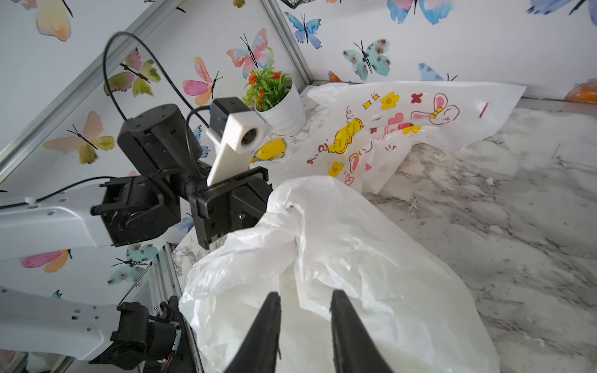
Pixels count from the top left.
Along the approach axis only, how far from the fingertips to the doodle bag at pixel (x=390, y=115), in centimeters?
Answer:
36.5
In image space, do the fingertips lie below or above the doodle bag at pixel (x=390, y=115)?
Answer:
below
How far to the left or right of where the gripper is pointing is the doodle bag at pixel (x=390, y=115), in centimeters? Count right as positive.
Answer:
+17.5
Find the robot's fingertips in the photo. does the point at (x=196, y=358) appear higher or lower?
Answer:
lower
